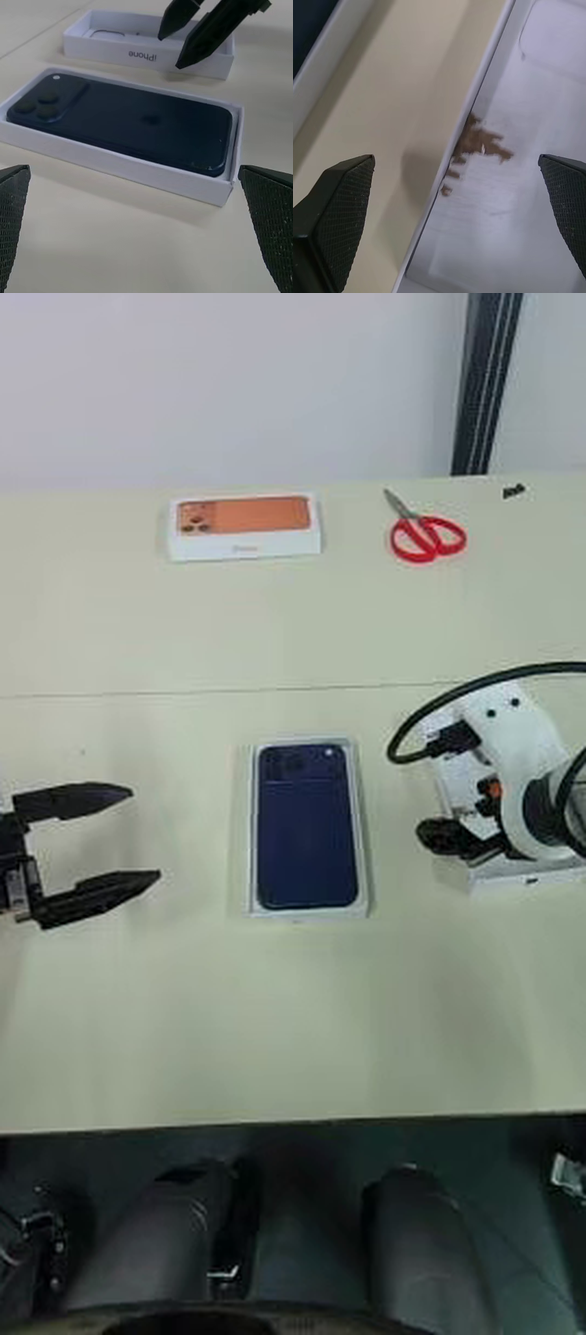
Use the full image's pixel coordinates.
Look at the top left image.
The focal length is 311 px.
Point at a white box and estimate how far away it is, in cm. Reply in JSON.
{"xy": [114, 164], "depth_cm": 20.4}
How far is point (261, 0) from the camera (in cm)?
25.4
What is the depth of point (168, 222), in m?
0.189
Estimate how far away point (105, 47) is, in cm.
33.9
